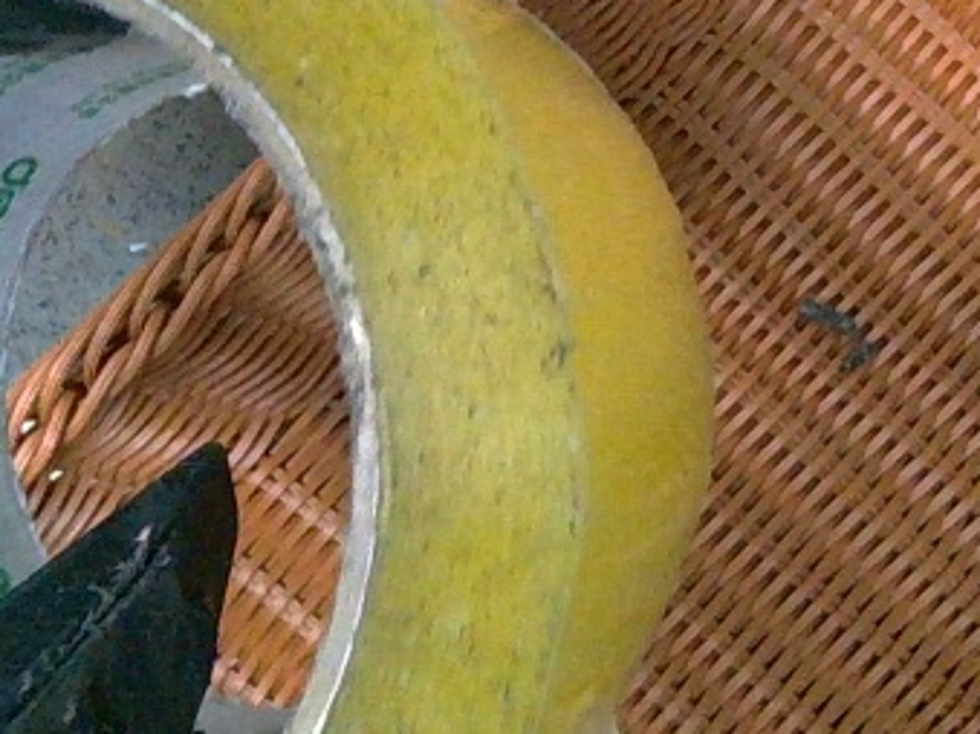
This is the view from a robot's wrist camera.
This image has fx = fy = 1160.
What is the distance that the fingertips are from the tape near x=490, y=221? 1.3 in.
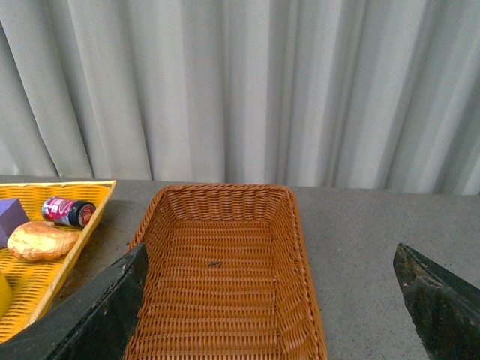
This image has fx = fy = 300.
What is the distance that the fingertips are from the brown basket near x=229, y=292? 13.2 in.
